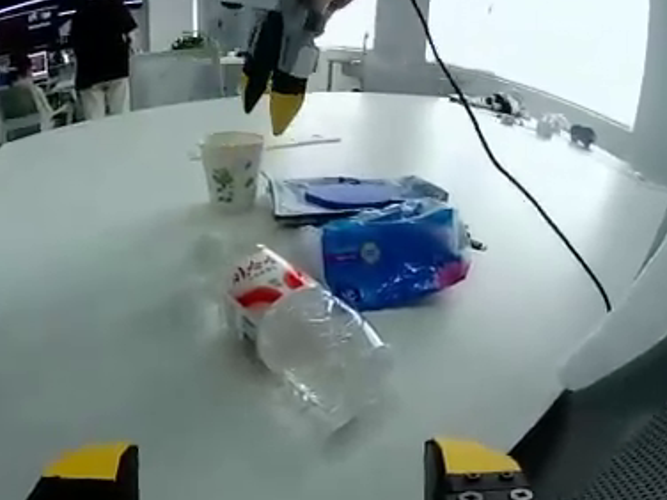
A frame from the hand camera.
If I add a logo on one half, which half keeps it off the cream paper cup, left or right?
Right.
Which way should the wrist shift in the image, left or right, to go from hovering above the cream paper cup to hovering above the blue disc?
Right.
